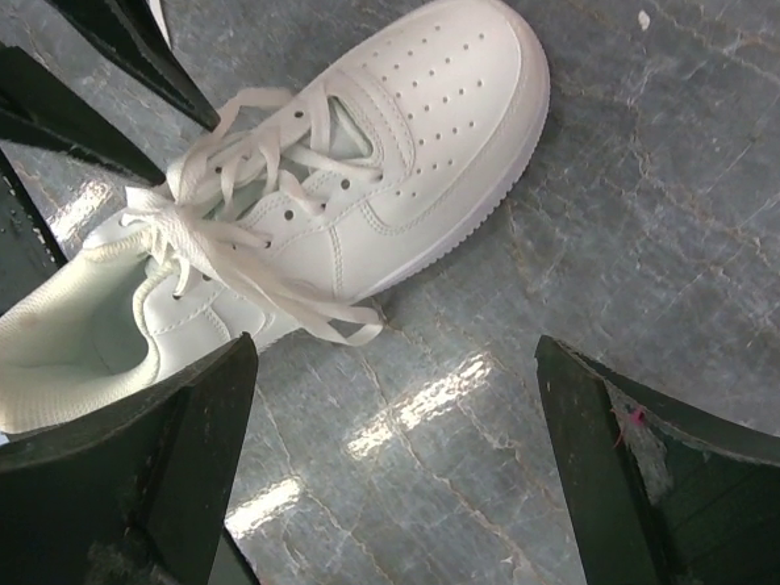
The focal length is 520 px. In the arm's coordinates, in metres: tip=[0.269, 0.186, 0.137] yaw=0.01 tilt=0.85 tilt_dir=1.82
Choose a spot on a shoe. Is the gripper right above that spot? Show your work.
Shoe: at (283, 220)
Spot straight below the gripper: (458, 308)
Offset right in the picture ≈ -0.059 m
Offset up in the picture ≈ 0.042 m
Picture right, in the arm's axes = (cos(yaw), sin(yaw)) = (cos(0.01), sin(0.01)) = (1.000, 0.010)
Picture up, in the arm's axes = (-sin(yaw), cos(yaw)) = (-0.010, 1.000)
Move = offset right * picture right + offset up * picture up = -0.059 * (1.000, 0.010) + 0.042 * (-0.010, 1.000) = (-0.059, 0.041) m
New position = tip + move = (0.269, 0.186) + (-0.059, 0.041) = (0.210, 0.227) m
Length of the move = sqrt((-0.059)^2 + 0.041^2) = 0.072 m
Lined up (within 0.02 m)? 0.072 >= 0.02, so no
